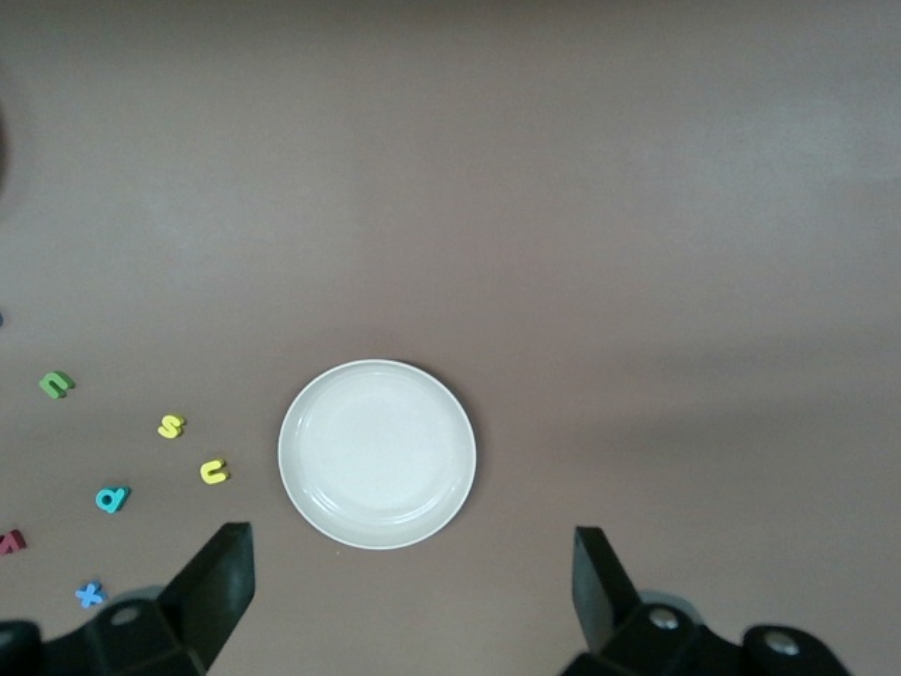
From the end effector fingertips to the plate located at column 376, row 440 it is four hundred four millimetres.
